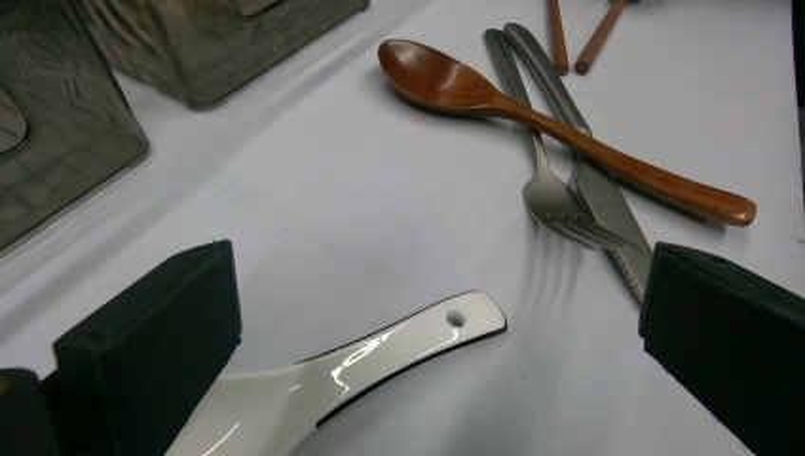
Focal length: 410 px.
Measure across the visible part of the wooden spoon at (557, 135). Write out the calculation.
True size ≈ 17.8 cm
Opposite edges: (379, 56), (750, 221)
Size in the image = sqrt((750 - 379)^2 + (221 - 56)^2) = 406 px
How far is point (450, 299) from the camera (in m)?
0.14
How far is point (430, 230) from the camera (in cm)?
16.5
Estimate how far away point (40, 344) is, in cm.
12.9
